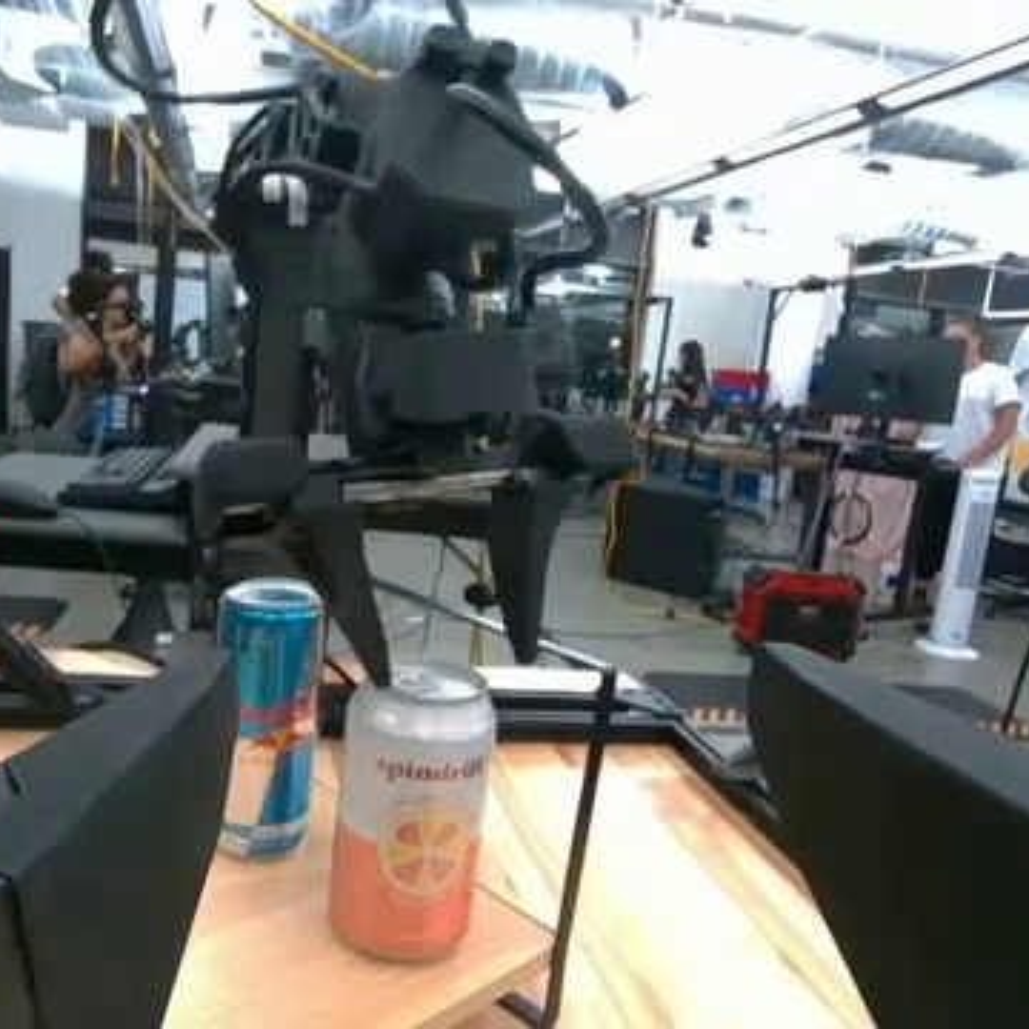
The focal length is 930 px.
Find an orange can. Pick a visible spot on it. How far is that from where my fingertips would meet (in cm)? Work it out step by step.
Where the fingertips would meet: at (506, 679), depth: about 10.9 cm
Orange can: at (418, 724), depth: about 39.0 cm
Forward = object depth - fingertip depth = 39.0 - 10.9 = 28.1 cm
Right of the fingertips: about -0.9 cm
Down from the fingertips: about 6.7 cm
Total distance = sqrt(forward^2 + right^2 + down^2) = sqrt(28.1^2 + (-0.9)^2 + 6.7^2) = 28.9 cm
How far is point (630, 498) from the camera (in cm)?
485.5
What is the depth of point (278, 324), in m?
0.657
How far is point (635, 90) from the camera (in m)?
4.716
